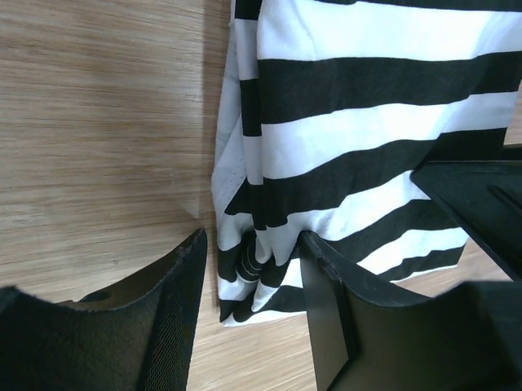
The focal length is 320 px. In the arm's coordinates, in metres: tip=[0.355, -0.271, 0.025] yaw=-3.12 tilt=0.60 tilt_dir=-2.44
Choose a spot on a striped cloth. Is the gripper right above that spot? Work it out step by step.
Striped cloth: pixel (347, 91)
Spot straight below the gripper: (254, 236)
Gap right in the picture ~ 0.040 m
Gap up in the picture ~ 0.063 m
Picture right, in the arm's axes = (cos(yaw), sin(yaw)) = (cos(-3.12), sin(-3.12)) = (-1.000, -0.022)
Picture up, in the arm's axes = (-sin(yaw), cos(yaw)) = (0.022, -1.000)
Move = gap right * picture right + gap up * picture up = 0.040 * (-1.000, -0.022) + 0.063 * (0.022, -1.000) = (-0.039, -0.064) m
Goal = tip + move = (0.355, -0.271) + (-0.039, -0.064) = (0.316, -0.335) m
Length of the move = sqrt((-0.039)**2 + (-0.064)**2) = 0.075 m
Lined up (within 0.02 m)? 0.075 >= 0.02, so no
